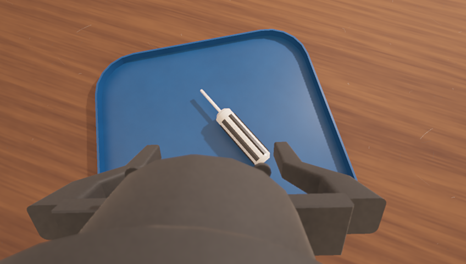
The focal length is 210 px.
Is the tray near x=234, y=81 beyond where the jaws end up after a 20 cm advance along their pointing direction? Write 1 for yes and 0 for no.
0
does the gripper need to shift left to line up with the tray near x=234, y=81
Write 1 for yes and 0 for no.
0
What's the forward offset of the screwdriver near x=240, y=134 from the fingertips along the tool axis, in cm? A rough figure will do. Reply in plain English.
The forward offset of the screwdriver near x=240, y=134 from the gripper's fingertips along the gripper's pointing direction is 8 cm.
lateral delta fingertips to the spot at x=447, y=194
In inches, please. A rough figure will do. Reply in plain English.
The lateral offset of the spot at x=447, y=194 from the gripper fingertips is 9 in right.
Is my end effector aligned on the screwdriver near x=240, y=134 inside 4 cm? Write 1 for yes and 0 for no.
1
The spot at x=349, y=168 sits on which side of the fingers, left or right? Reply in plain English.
With respect to the fingers, the spot at x=349, y=168 is located on the right.
